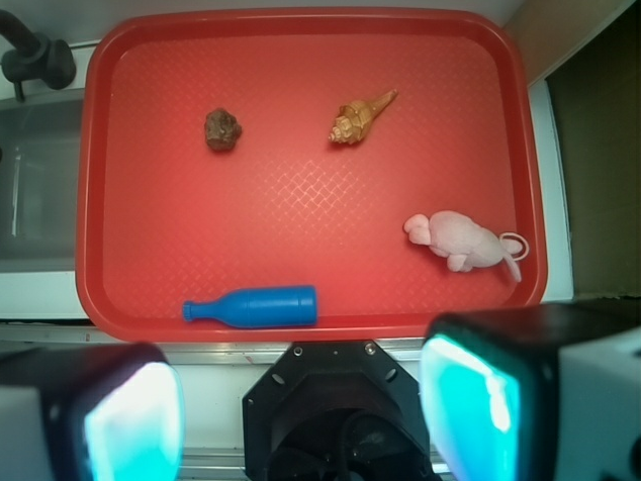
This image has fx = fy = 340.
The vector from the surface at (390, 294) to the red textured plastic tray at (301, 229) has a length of 96 millimeters.
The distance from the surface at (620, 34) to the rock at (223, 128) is 330 millimeters.
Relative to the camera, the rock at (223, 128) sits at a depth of 283 millimeters.
